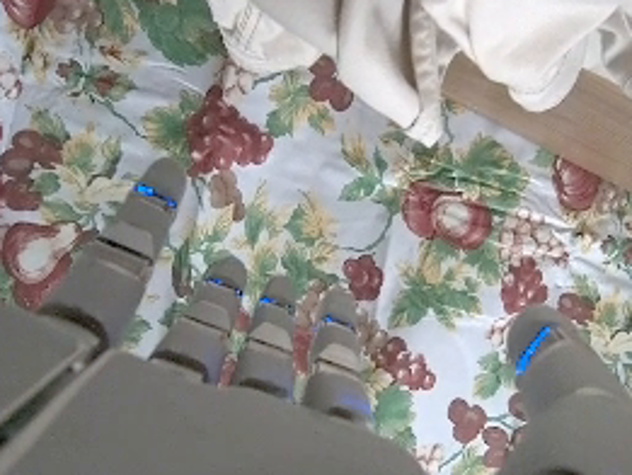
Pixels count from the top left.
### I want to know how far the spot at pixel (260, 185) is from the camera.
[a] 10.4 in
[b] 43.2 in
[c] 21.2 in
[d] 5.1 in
c

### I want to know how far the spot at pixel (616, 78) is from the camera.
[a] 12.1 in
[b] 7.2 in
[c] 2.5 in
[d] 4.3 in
a

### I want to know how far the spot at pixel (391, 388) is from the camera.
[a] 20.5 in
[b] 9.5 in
a

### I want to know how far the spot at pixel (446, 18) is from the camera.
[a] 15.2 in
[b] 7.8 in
b

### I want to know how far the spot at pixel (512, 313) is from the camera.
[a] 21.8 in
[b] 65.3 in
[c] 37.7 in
a

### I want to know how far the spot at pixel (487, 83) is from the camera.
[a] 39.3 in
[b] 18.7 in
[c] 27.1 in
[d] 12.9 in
b

